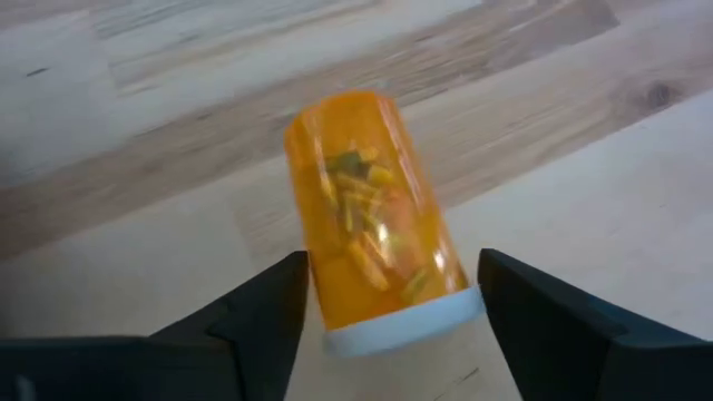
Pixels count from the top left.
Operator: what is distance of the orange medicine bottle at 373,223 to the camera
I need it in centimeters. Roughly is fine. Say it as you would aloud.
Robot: nine centimetres
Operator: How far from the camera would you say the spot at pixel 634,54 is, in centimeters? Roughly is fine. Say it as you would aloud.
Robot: sixteen centimetres
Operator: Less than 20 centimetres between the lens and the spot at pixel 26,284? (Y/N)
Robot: Y
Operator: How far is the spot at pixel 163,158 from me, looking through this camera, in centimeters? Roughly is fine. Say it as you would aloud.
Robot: thirteen centimetres
